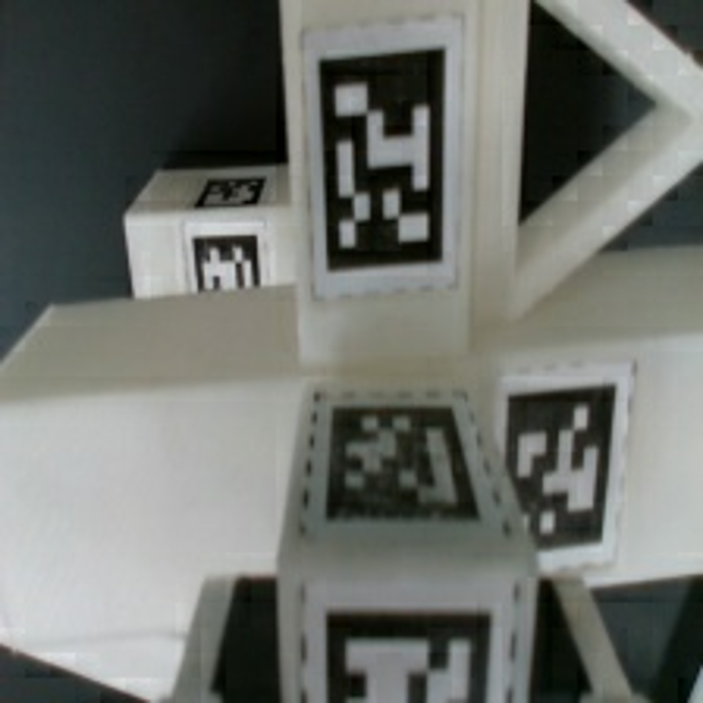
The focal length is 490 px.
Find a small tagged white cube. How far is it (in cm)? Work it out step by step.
Position in the image: (409, 566)
Edges: (280, 546), (531, 546)
Apparent size = 531 - 280 = 251 px
True size: about 2.9 cm
Distance from the camera = focal length * true size / apparent size = 490 * 2.9 / 251 = 5.7 cm
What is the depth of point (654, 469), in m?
0.099
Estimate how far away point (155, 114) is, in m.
0.176
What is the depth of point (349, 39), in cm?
8.1
